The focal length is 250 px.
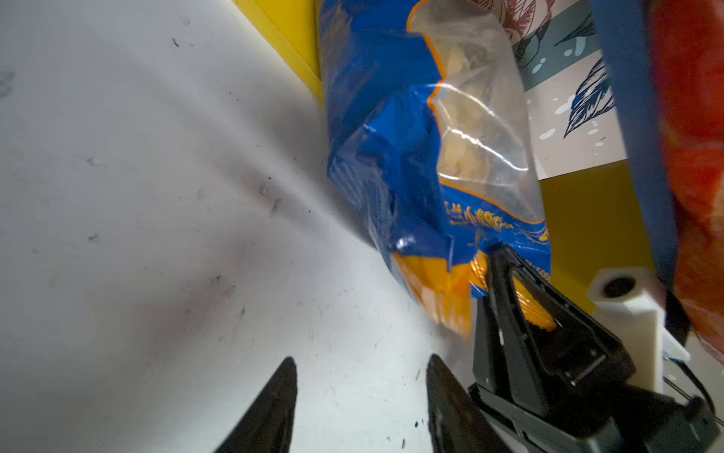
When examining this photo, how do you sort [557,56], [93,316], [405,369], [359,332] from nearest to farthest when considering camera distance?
[93,316] < [359,332] < [405,369] < [557,56]

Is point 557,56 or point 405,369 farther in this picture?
point 557,56

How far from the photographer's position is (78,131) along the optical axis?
0.095 m

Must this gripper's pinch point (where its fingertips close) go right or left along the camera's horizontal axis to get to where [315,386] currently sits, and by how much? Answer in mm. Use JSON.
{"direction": "left", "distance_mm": 24}

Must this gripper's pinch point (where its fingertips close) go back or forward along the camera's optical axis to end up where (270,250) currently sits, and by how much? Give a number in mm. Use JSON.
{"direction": "forward", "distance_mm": 41}

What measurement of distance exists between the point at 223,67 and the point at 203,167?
53 mm

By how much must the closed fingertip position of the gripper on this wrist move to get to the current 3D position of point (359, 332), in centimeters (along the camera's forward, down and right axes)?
(7.1, 1.7, 0.0)

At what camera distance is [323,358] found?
14.7 centimetres

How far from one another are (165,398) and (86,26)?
0.140 meters

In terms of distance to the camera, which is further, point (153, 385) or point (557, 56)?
point (557, 56)

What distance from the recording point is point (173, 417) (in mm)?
101

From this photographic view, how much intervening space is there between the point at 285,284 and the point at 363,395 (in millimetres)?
86

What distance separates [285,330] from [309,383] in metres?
0.031

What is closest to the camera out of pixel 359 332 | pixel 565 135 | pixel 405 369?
pixel 359 332

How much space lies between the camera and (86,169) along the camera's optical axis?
9.5 centimetres

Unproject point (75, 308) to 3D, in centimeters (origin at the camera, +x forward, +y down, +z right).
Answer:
(8.8, 2.9, -9.9)

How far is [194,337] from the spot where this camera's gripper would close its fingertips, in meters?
0.072

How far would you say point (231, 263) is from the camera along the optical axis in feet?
0.401

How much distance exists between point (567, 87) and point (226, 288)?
0.580 metres

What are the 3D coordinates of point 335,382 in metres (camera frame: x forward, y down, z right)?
(0.149, 0.089, -0.015)

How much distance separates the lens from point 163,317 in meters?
0.103

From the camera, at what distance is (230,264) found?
4.81 inches

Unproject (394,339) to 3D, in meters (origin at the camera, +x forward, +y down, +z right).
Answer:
(0.186, 0.081, 0.025)

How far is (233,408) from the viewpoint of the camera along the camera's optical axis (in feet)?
0.375

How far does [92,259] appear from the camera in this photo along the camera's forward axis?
0.093 meters

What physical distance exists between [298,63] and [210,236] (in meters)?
0.109

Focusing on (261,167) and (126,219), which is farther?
(261,167)
